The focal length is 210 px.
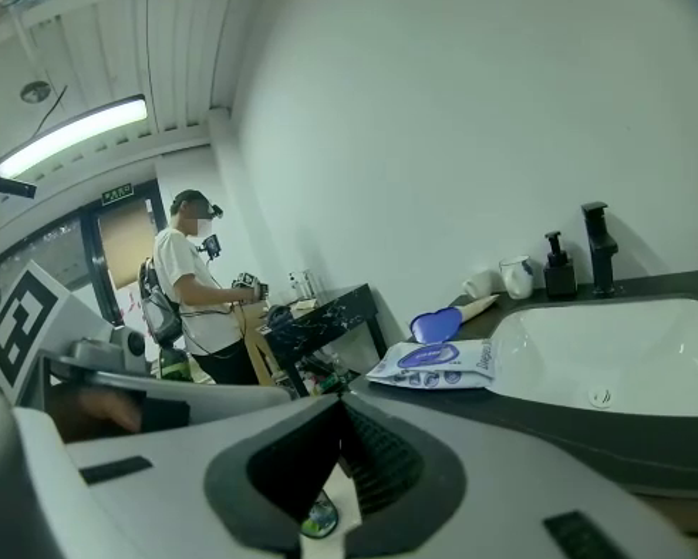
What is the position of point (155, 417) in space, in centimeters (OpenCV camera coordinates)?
(-8.4, 5.9, 6.2)

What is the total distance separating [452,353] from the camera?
313mm

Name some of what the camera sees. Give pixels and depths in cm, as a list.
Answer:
- pack (434, 363): 31.0 cm

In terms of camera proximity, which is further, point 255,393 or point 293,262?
point 293,262

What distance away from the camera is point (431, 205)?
63.5cm

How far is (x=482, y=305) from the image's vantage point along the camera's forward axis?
1.570 ft

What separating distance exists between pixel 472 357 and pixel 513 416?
10.2 centimetres

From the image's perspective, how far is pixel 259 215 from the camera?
182.1cm

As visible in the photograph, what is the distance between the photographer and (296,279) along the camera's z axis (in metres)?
1.518

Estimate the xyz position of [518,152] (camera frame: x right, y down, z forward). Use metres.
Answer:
(0.397, -0.300, 0.394)

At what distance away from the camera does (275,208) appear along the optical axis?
156.4 centimetres

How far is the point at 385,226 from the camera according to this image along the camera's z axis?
80.9 centimetres

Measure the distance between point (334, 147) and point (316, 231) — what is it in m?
0.472

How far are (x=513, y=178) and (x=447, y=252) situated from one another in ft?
0.940

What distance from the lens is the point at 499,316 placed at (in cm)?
43.2

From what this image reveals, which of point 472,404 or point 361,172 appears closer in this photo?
point 472,404

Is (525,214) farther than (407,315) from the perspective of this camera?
No

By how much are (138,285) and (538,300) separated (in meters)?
1.580
